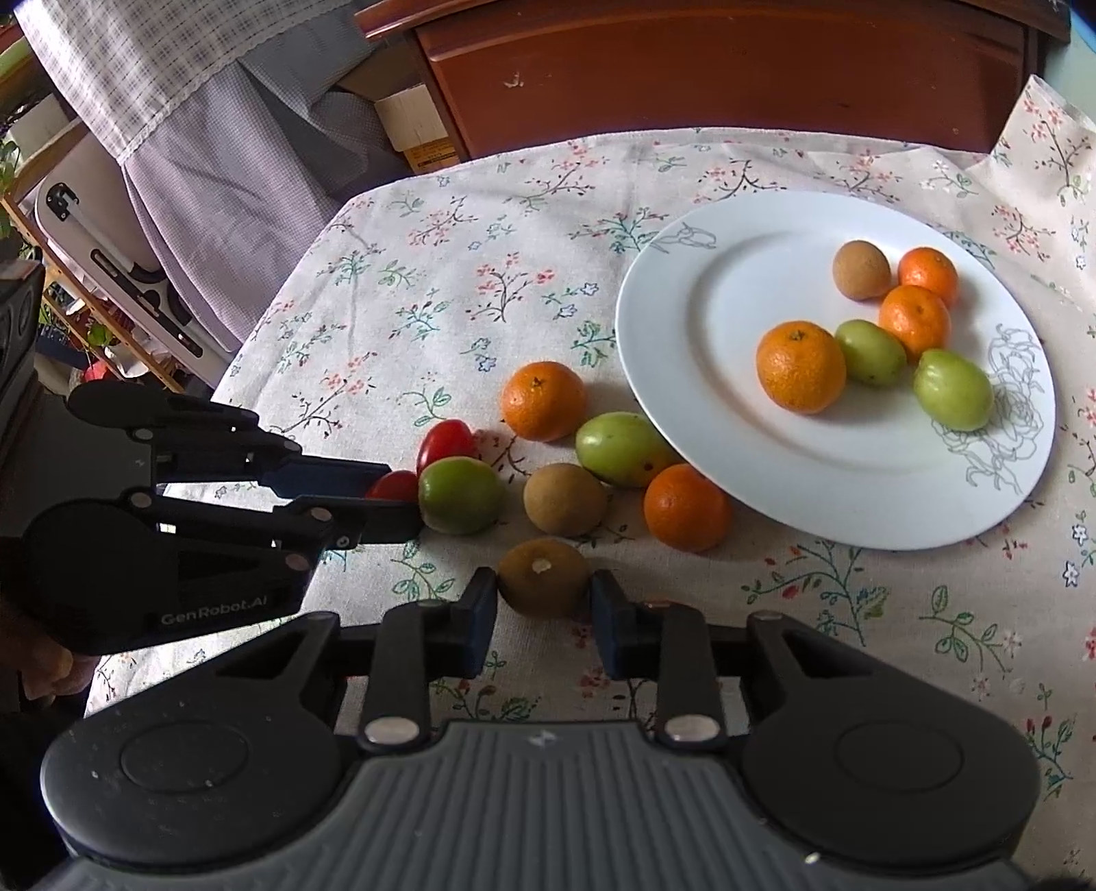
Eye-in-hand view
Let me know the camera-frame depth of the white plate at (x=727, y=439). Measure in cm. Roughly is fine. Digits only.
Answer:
17
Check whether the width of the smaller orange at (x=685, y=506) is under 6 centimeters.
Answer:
yes
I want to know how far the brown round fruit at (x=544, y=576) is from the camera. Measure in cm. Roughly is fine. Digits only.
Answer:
14
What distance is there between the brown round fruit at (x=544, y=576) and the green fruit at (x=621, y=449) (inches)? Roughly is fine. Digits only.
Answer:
2
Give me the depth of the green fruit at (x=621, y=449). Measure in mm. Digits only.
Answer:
173
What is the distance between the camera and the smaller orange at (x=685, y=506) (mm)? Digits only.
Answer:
154
